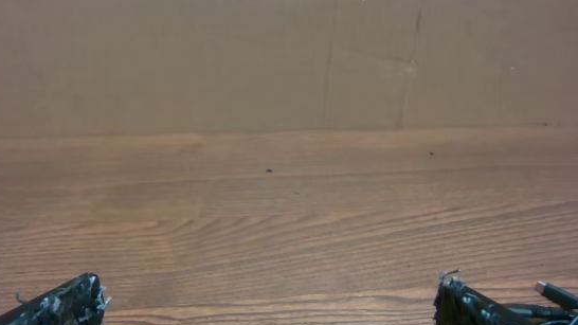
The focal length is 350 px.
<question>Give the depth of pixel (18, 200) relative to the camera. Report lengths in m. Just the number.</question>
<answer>0.413</answer>
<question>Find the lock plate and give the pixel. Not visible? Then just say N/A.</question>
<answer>N/A</answer>
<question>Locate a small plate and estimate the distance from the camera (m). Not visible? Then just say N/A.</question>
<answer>N/A</answer>
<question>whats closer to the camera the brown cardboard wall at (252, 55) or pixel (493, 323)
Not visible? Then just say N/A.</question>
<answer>pixel (493, 323)</answer>
